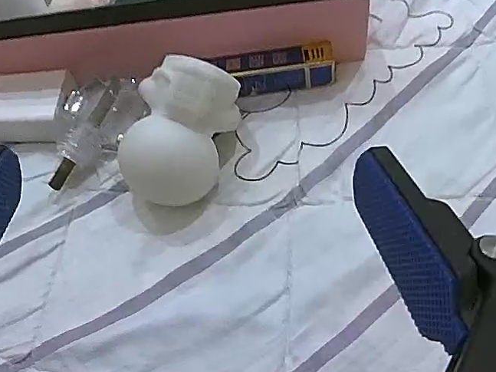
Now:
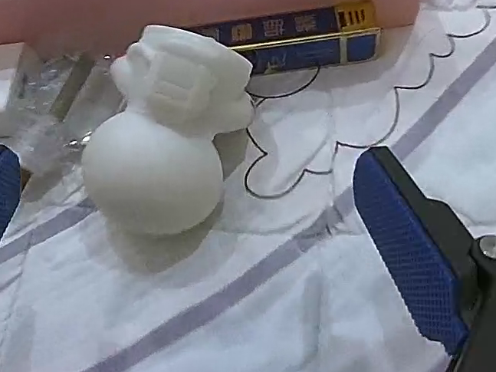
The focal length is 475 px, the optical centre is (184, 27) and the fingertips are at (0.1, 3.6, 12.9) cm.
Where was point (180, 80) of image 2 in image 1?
[191, 91]
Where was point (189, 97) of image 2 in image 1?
[197, 103]
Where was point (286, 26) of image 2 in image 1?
[265, 60]
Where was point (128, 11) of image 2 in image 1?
[148, 48]
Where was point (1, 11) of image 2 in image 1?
[46, 45]
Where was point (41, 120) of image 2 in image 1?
[82, 125]
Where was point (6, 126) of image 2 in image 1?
[54, 130]
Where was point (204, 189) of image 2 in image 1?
[206, 173]
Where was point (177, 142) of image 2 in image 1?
[188, 137]
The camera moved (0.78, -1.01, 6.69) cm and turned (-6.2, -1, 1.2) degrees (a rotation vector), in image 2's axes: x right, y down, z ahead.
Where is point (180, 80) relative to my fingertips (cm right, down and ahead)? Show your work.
Match in image 1: (191, 91)
Lens distortion: small
With the camera's turn undone = (191, 91) rotated by (6.2, 1, -1.2) degrees = (200, 39)
Shift in y = 39 - 80 = -41 px
Pixels from centre = 39 - 27 = 12 px
Depth = (focal length · move down - pixels from centre · move ahead) / shift = (475 · (-1.01) - 12 · 6.69) / (-41) = (-479.75 - 80.28) / (-41) = -560.03 / (-41) = 13.7 cm
Right of the camera = (x - centre x) · depth / focal length = (180 - 184) · 13.7 / 475 = -0.1 cm
Down from the camera = (y - centre y) · depth / focal length = (80 - 27) · 13.7 / 475 = 1.5 cm
Offset = (right, down, depth) - fingertips = (-0.1, 1.5, 13.7) - (0.1, 3.6, 12.9) = (-0.2, -2.1, 0.8) cm
If I closed now, would that point be between the fingertips? no
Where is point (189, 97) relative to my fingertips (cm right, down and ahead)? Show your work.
Match in image 1: (197, 103)
Lens distortion: small
With the camera's turn undone = (197, 103) rotated by (6.2, 1, -1.2) degrees = (206, 51)
Shift in y = 51 - 97 = -46 px
Pixels from centre = 51 - 27 = 24 px
Depth = (focal length · move down - pixels from centre · move ahead) / shift = (475 · (-1.01) - 24 · 6.69) / (-46) = (-479.75 - 160.56) / (-46) = -640.31 / (-46) = 13.9 cm
Right of the camera = (x - centre x) · depth / focal length = (189 - 184) · 13.9 / 475 = 0.1 cm
Down from the camera = (y - centre y) · depth / focal length = (97 - 27) · 13.9 / 475 = 2.0 cm
Offset = (right, down, depth) - fingertips = (0.1, 2.0, 13.9) - (0.1, 3.6, 12.9) = (0.0, -1.6, 1.0) cm
If I closed now, would that point be between the fingertips? maybe
